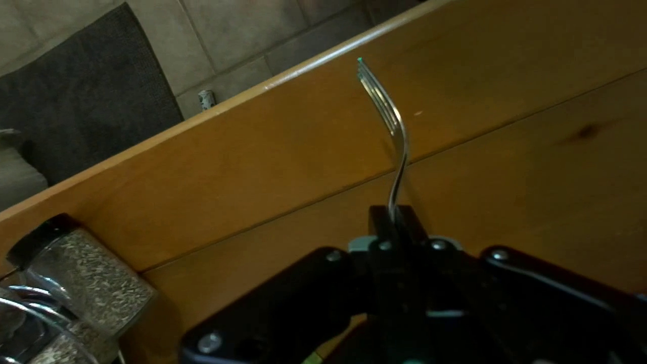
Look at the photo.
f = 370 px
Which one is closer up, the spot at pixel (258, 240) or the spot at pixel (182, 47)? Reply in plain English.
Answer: In the depth comparison of the spot at pixel (258, 240) and the spot at pixel (182, 47), the closer one is the spot at pixel (258, 240).
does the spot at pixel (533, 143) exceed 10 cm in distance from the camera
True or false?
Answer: True.
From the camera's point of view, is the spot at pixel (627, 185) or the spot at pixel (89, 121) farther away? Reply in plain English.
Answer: Between the spot at pixel (89, 121) and the spot at pixel (627, 185), the more distant from the lens is the spot at pixel (89, 121).
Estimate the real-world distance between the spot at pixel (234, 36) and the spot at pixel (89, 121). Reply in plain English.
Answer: A straight line from the spot at pixel (234, 36) to the spot at pixel (89, 121) would be 56.6 cm long.
